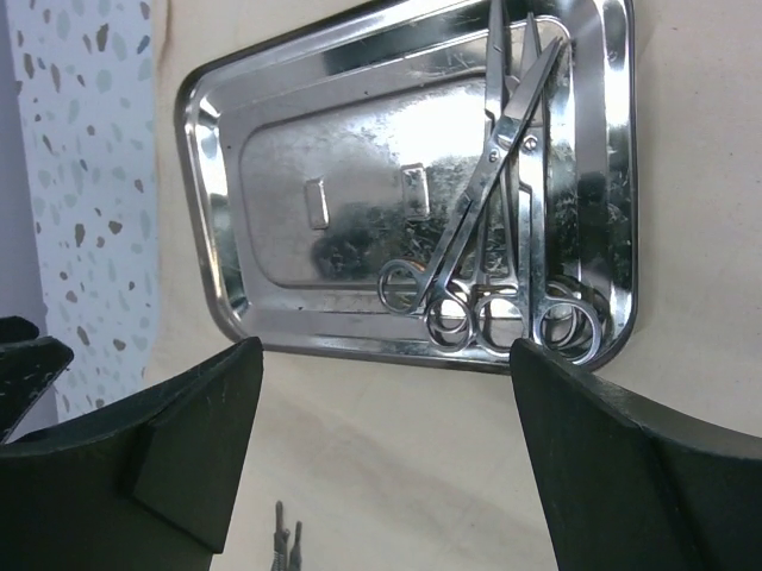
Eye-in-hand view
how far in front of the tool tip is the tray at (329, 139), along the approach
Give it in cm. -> 12.8 centimetres.
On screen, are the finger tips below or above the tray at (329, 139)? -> Below.
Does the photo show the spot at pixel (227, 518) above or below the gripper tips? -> Below.
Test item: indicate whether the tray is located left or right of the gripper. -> Left.
